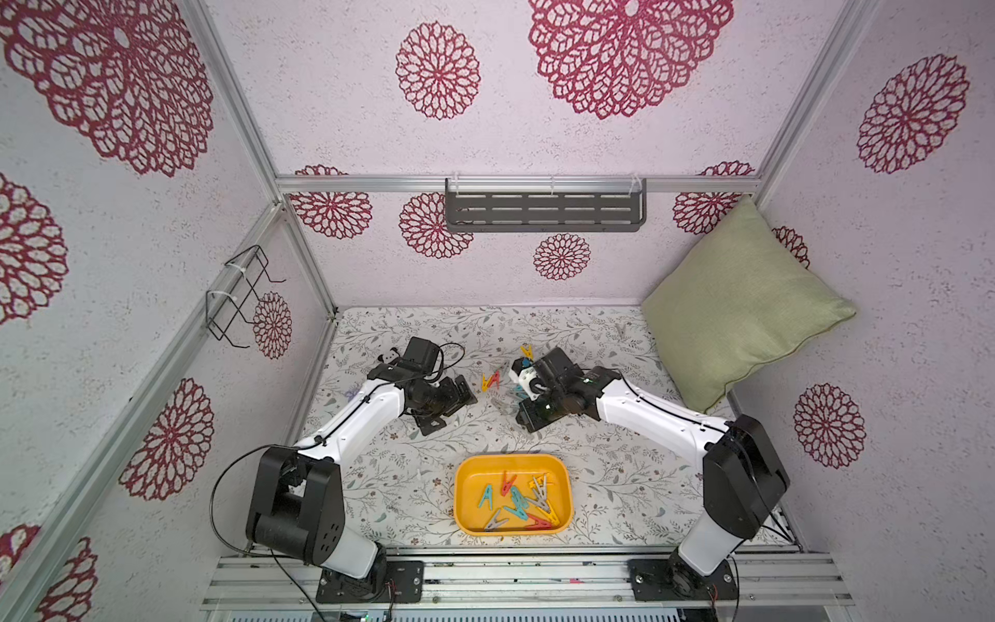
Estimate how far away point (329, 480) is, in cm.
43.2
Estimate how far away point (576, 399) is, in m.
0.629
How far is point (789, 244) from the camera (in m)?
0.898
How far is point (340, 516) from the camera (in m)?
0.474
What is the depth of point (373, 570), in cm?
65.5
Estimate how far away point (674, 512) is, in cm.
84.4
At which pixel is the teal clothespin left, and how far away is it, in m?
(488, 493), 0.854 m
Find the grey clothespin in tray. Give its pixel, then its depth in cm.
(492, 524), 81.6 cm
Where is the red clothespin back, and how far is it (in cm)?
(508, 483), 87.3 cm
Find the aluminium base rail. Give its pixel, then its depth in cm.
(814, 580), 77.5 cm
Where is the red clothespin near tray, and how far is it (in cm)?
(538, 524), 81.8 cm
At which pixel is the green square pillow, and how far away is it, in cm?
(740, 299), 87.3 cm
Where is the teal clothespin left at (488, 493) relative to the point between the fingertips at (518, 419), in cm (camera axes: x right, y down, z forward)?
-6.7, 16.4, -0.9
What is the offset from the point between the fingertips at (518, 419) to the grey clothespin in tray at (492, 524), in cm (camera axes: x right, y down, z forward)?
-5.9, 21.5, -4.7
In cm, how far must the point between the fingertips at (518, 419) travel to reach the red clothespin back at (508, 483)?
15.0
